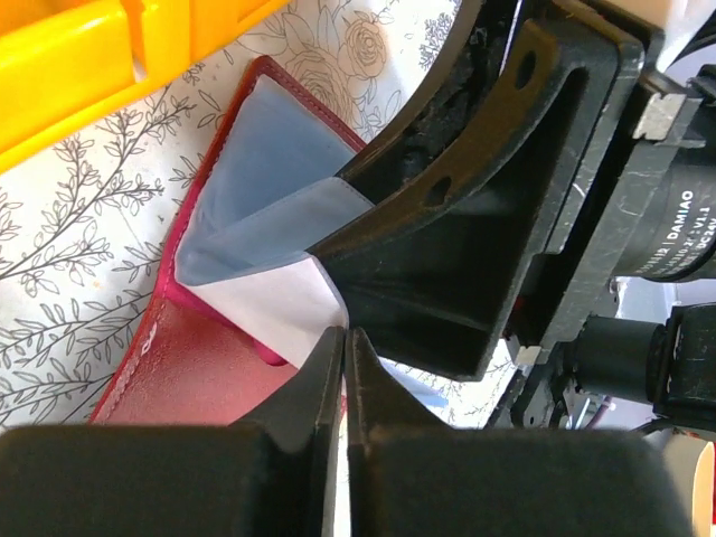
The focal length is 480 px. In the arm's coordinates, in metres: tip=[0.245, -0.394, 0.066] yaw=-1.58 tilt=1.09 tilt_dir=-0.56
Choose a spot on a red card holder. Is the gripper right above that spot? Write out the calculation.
Red card holder: pixel (197, 375)
Spot straight below the gripper: (245, 319)
Offset right in the image ≈ -0.023 m
Offset up in the image ≈ -0.018 m
Image right, in the arm's axes = (cos(yaw), sin(yaw)) = (cos(-1.58), sin(-1.58)) = (-0.009, -1.000)
Image up, in the arm's axes = (-sin(yaw), cos(yaw)) = (1.000, -0.009)
Move = offset right × image right + offset up × image up = -0.023 × (-0.009, -1.000) + (-0.018) × (1.000, -0.009) = (-0.018, 0.023) m
Target = tip + move = (0.245, -0.394) + (-0.018, 0.023) = (0.227, -0.371) m
Length of the move = √((-0.018)² + 0.023²) = 0.029 m
Lined up (within 0.02 m)? 0.029 ≥ 0.02, so no
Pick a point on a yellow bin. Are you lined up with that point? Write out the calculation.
Yellow bin: pixel (2, 72)
Spot straight below the gripper: (245, 319)
Offset right in the image ≈ -0.086 m
Offset up in the image ≈ 0.058 m
Image right, in the arm's axes = (cos(yaw), sin(yaw)) = (cos(-1.58), sin(-1.58)) = (-0.009, -1.000)
Image up, in the arm's axes = (-sin(yaw), cos(yaw)) = (1.000, -0.009)
Move = offset right × image right + offset up × image up = -0.086 × (-0.009, -1.000) + 0.058 × (1.000, -0.009) = (0.059, 0.085) m
Target = tip + move = (0.245, -0.394) + (0.059, 0.085) = (0.304, -0.309) m
Length of the move = √(0.059² + 0.085²) = 0.103 m
Lined up (within 0.02 m)? 0.103 ≥ 0.02, so no
